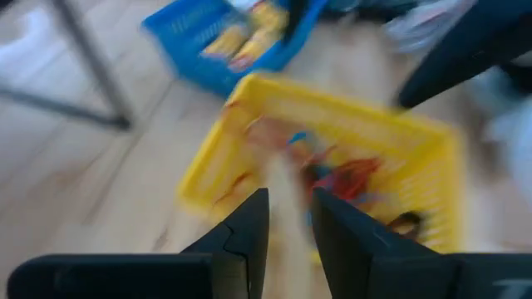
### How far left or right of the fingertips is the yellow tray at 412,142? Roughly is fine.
Right by 4 inches

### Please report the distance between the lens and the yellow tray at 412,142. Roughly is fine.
7 inches

